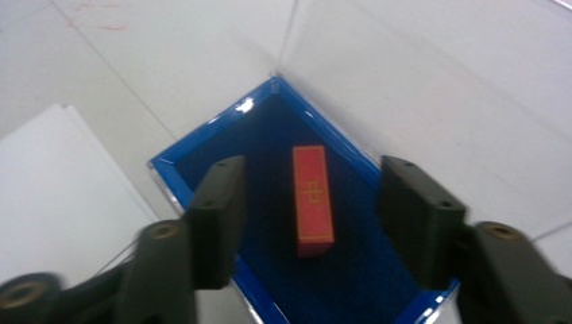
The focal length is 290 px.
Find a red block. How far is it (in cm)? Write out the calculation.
Pixel: (312, 199)
Edges: (294, 202), (329, 200)
Apparent size = √((329 − 294)² + (202 − 200)²) = 35 px
Actual size ≈ 1.1 cm
Distance = focal length × actual size / apparent size = 290 × 1.1 / 35 = 9.1 cm
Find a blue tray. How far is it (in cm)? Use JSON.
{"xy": [203, 155], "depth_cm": 14.7}
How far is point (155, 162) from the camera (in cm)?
14.5
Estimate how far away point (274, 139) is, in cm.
15.0
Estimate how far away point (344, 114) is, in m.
0.172
